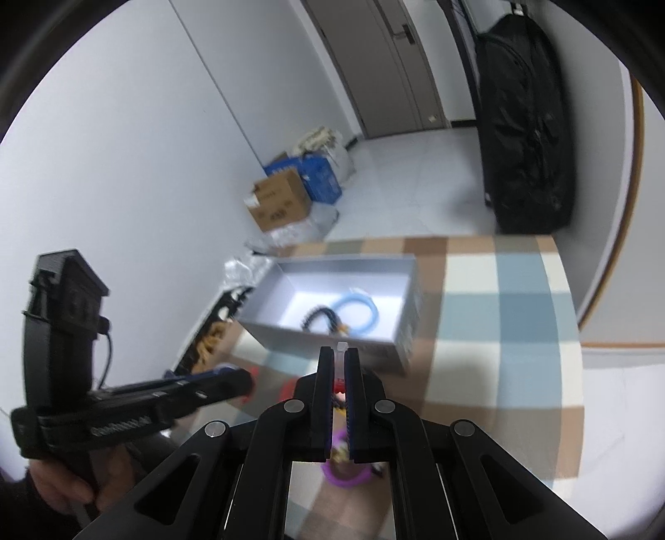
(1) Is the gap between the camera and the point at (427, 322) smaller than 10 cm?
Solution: no
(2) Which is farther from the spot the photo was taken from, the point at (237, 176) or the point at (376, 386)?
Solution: point at (237, 176)
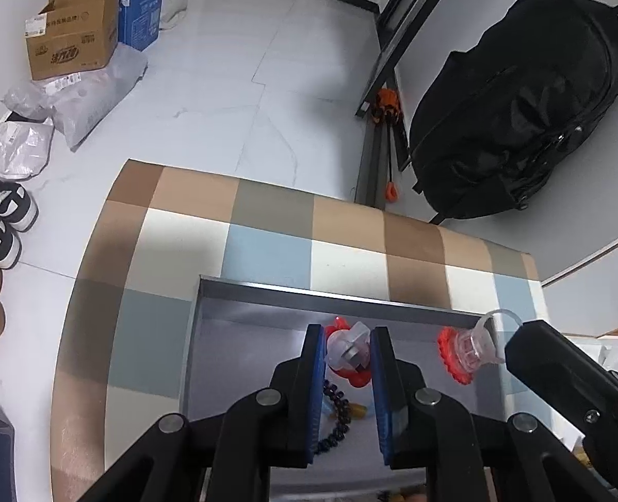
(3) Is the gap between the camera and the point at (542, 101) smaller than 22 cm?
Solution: no
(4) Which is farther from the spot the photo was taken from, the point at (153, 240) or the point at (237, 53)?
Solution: point at (237, 53)
